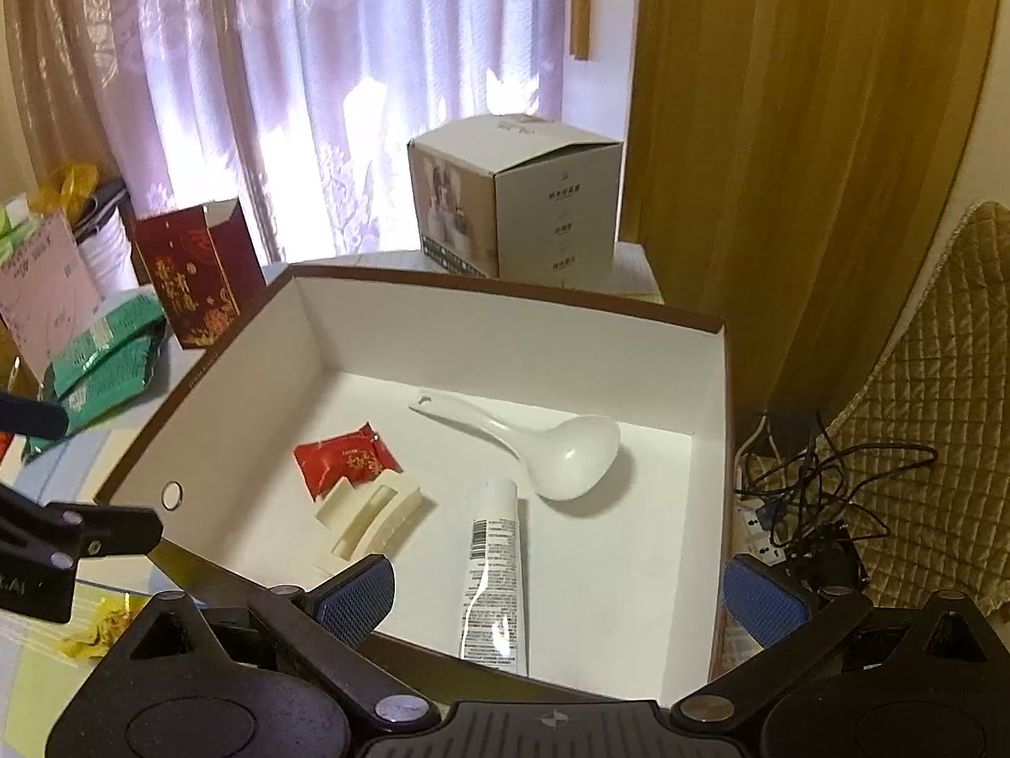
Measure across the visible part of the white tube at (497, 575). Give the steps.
Real size ≈ 3.5 cm
Endpoints: (465, 577), (521, 575)
Apparent size = √((521 - 465)² + (577 - 575)²) = 56 px
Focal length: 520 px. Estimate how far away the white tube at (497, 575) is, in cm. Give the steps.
Distance = focal length · real size / apparent size = 520 · 3.5 / 56 = 32.5 cm
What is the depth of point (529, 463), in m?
0.378
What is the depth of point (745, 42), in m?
0.427
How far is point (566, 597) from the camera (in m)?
0.322
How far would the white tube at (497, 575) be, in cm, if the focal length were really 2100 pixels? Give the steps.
Distance = focal length · real size / apparent size = 2100 · 3.5 / 56 = 131.2 cm
